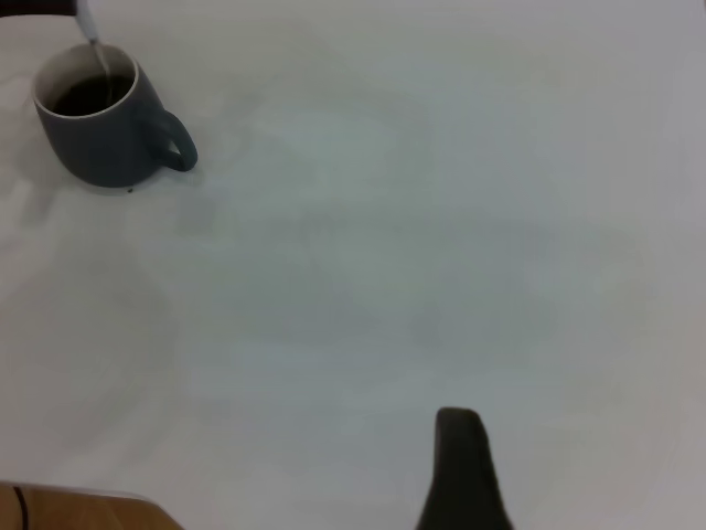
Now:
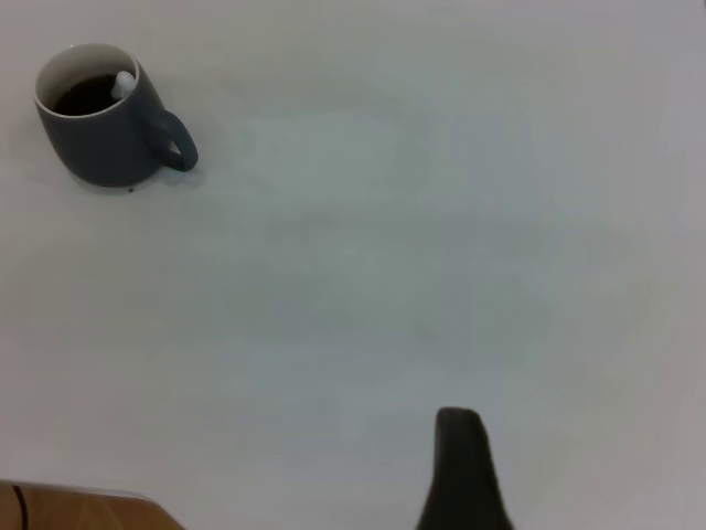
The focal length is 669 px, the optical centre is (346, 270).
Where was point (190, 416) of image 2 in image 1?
[189, 417]
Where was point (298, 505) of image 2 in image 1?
[298, 505]
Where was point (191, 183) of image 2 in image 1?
[190, 183]
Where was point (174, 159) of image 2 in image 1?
[174, 159]
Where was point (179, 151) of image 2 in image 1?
[178, 151]
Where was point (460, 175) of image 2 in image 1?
[460, 174]
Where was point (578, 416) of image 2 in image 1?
[578, 416]
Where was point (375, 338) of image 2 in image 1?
[375, 338]
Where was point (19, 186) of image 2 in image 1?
[18, 186]
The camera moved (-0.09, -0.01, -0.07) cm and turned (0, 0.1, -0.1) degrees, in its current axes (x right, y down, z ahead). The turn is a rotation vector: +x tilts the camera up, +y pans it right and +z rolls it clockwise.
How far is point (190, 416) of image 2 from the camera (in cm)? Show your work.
Same point in image 1: (189, 417)
Lens distortion: small
With the camera's turn undone = (189, 417) rotated by (0, -0.1, 0.1) degrees = (188, 417)
Parallax in x = 188 - 190 = -2 px, too small to triangulate
Estimated depth ≈ 47.6 cm
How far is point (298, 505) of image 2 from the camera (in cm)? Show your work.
Same point in image 1: (298, 505)
Lens distortion: small
With the camera's turn undone = (298, 505) rotated by (0, -0.1, 0.1) degrees = (296, 505)
Parallax in x = 296 - 298 = -2 px, too small to triangulate
Estimated depth ≈ 44.7 cm
